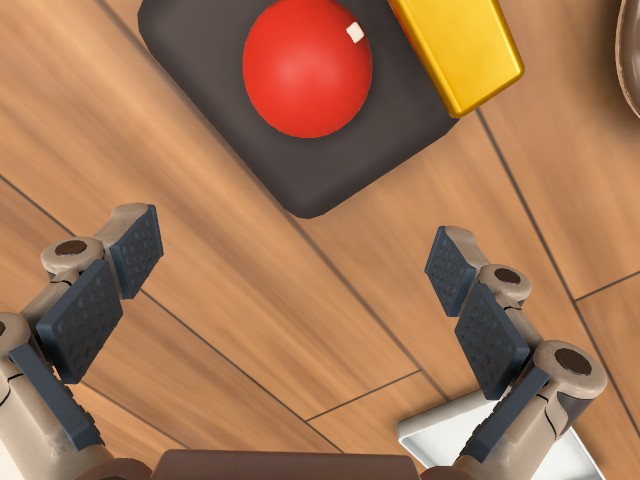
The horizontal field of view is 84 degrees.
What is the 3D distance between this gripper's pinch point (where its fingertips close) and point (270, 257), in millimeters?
117

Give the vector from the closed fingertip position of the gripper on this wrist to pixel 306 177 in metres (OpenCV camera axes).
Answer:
(0.002, -0.030, 0.036)

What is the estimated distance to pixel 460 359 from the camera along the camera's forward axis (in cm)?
30.3

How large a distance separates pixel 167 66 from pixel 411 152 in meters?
0.119

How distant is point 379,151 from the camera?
169mm

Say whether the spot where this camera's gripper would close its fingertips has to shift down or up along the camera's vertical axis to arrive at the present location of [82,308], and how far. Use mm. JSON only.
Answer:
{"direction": "down", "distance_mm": 18}

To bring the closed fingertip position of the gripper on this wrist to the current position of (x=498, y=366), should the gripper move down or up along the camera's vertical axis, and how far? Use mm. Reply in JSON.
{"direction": "down", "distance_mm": 34}

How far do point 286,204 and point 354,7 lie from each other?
0.306 ft

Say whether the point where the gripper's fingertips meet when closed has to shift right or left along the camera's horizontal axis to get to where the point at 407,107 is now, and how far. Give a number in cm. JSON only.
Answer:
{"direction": "right", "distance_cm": 4.7}

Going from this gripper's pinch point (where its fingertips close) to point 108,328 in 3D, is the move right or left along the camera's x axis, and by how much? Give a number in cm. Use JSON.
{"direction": "left", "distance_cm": 5.3}

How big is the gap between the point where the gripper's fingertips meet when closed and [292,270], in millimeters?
122

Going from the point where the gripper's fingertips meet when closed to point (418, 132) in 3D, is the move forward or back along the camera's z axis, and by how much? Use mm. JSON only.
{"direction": "forward", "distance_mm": 25}

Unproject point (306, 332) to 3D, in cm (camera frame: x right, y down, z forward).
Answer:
(-1.1, 7.6, 28.9)

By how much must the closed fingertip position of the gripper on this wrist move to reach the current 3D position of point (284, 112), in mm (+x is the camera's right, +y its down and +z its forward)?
(-6, -50, 1)

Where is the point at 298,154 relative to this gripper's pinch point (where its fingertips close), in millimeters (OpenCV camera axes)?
(-2, -40, 30)

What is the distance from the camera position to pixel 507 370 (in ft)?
0.300

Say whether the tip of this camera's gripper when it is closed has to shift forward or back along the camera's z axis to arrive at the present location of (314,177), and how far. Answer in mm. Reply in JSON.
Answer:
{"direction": "forward", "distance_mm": 36}

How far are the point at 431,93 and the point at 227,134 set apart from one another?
0.096 metres

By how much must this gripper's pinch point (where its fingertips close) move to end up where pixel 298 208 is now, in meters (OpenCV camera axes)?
(-0.003, -0.016, 0.047)

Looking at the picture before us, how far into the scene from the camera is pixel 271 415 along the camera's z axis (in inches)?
13.60
